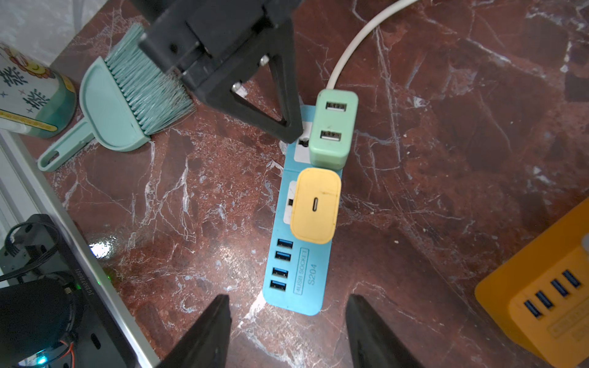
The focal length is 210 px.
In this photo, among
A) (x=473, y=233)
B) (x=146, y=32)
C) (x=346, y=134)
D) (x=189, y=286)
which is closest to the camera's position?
(x=146, y=32)

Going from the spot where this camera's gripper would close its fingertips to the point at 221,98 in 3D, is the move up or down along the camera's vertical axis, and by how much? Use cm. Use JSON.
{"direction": "up", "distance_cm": 9.7}

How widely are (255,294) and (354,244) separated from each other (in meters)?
0.103

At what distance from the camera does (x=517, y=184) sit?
176mm

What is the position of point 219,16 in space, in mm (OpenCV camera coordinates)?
(-25, -59, 77)

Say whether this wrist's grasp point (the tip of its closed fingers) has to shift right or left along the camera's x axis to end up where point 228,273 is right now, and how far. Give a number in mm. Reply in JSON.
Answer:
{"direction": "left", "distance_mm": 59}

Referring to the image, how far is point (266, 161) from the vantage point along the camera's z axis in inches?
8.33

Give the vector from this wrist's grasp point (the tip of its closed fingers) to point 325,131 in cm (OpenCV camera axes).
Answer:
(2.3, -8.2, 3.4)

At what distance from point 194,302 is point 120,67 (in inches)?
10.30

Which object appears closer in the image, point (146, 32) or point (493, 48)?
point (146, 32)

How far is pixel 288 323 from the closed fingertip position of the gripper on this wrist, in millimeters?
117

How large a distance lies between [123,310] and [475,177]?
1.186 feet

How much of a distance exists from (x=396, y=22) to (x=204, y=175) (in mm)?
245

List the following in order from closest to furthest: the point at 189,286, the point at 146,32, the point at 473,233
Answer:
the point at 146,32
the point at 473,233
the point at 189,286

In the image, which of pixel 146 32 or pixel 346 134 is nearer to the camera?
pixel 146 32

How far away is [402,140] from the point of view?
194mm

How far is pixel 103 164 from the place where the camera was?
24.1 cm

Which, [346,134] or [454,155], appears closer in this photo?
[346,134]

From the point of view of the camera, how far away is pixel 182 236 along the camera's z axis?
0.707 feet

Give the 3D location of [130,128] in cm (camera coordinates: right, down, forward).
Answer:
(-17.7, -5.9, 23.3)

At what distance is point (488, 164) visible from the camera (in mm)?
181

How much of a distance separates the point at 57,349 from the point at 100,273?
2.67 inches

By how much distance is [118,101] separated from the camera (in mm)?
239

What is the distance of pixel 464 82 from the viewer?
0.192 m

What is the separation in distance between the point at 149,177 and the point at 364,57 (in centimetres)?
25.7

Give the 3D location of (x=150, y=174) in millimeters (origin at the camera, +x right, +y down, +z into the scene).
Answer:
(-153, -11, 230)

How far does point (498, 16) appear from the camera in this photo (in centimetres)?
19.4
